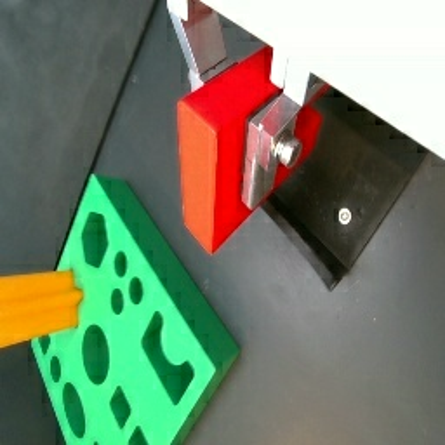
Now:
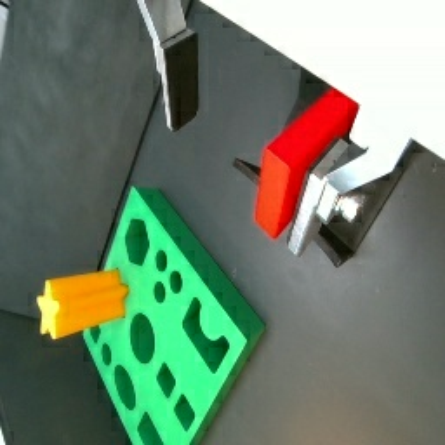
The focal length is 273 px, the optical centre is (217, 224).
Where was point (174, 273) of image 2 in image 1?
[134, 280]
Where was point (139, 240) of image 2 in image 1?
[98, 238]
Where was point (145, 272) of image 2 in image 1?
[102, 276]
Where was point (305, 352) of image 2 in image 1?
[285, 385]
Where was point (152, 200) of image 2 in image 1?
[114, 192]
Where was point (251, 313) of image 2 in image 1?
[223, 334]
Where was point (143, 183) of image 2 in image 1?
[107, 172]
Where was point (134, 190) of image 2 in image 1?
[94, 178]
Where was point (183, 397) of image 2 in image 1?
[138, 429]
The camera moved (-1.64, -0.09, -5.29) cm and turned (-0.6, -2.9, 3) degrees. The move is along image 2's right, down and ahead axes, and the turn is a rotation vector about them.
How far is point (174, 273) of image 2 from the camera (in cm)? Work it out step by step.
Match in image 1: (134, 280)
Lens distortion: small, but non-square pixels can throw off triangulation
Depth ≈ 35.5 cm
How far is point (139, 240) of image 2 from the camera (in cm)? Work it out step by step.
Match in image 1: (98, 238)
Lens distortion: small
Corrected for the turn = (98, 238) rotated by (0.6, 2.9, -3) degrees = (115, 241)
Parallax in x = 115 − 139 = -24 px
Pixels from centre = 115 − 217 = -102 px
Depth = (focal length × move right − pixels from centre × move ahead) / parallax = (273 × (-1.64) − (-102) × (-5.29)) / (-24) = (-447.72 − 539.58) / (-24) = -987.3 / (-24) = 41.1 cm
